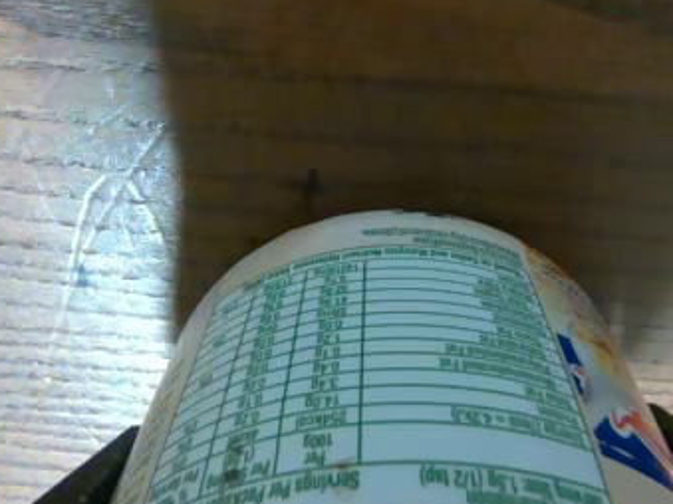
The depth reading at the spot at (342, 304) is 7.8 centimeters.
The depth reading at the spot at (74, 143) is 8.7 centimeters.
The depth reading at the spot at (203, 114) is 8.4 centimeters.
